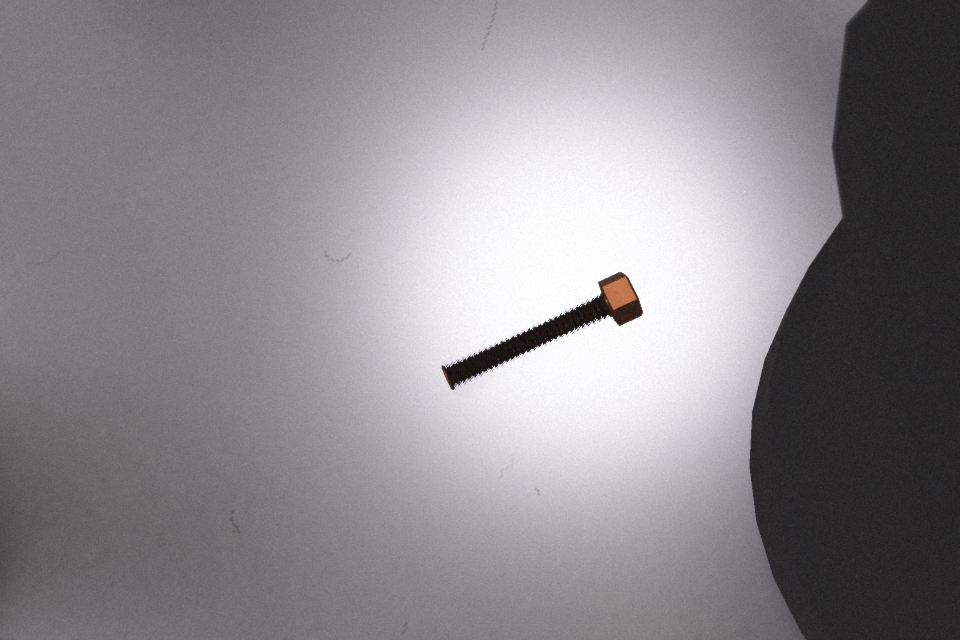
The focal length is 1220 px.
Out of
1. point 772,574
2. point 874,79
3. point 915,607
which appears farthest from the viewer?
point 772,574

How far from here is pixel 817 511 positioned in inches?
6.79

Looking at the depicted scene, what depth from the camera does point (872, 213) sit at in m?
0.11

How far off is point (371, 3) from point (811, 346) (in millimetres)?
113

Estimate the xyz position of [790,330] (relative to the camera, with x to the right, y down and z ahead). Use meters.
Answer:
(0.046, 0.002, 0.182)

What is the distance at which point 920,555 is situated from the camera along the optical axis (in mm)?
170

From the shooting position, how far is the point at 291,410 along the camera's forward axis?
0.22 metres

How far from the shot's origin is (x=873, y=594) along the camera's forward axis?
16.9 centimetres

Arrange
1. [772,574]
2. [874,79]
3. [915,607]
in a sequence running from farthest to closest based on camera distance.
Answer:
[772,574] > [915,607] > [874,79]

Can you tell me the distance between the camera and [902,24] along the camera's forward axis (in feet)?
0.30

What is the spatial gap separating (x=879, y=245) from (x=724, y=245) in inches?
4.12

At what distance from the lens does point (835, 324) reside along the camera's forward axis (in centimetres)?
17.9

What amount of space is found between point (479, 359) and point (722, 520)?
1.96 inches

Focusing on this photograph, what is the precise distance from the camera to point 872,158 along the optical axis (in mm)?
108

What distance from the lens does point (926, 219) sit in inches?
3.95

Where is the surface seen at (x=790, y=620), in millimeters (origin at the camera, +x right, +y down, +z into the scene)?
(52, 50, 203)

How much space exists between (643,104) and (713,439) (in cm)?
6.4

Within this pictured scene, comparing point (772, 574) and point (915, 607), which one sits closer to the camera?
point (915, 607)

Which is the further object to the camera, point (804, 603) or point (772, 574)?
point (772, 574)

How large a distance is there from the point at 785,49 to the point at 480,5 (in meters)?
0.06

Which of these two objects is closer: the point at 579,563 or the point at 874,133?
the point at 874,133

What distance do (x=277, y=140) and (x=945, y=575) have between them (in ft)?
0.46

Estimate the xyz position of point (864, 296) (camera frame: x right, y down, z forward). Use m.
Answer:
(0.040, -0.002, 0.126)
